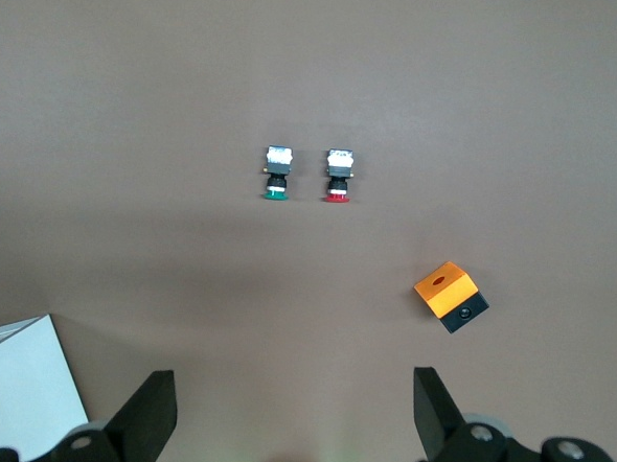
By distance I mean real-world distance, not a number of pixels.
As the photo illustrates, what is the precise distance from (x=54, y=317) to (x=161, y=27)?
48.4 centimetres

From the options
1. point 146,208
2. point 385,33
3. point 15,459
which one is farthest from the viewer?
point 146,208

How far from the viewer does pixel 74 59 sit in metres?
0.592

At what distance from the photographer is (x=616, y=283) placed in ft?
2.166

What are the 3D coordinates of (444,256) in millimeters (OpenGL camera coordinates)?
(222, -42, -651)

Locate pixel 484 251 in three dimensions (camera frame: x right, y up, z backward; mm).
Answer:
(287, -33, -649)

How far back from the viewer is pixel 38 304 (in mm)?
661

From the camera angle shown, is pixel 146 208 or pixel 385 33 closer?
pixel 385 33

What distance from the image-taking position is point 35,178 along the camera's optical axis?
0.624 meters

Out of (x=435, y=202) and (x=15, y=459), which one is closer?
(x=15, y=459)

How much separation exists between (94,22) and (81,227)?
0.303 metres

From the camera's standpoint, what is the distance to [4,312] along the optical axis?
0.662 metres

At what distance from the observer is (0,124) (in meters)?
0.609

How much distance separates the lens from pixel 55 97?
602mm

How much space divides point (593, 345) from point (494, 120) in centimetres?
42.9

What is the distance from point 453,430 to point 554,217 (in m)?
0.641

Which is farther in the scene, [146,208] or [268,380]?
[268,380]

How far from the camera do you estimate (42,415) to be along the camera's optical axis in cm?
59.7

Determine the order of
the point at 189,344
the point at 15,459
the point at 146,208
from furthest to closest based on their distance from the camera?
the point at 189,344 > the point at 146,208 > the point at 15,459

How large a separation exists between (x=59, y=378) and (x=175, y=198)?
342 millimetres

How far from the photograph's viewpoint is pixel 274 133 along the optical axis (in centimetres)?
61.3

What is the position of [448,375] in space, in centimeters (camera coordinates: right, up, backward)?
(24.1, -25.0, -69.0)

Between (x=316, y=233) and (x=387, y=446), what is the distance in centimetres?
40.9
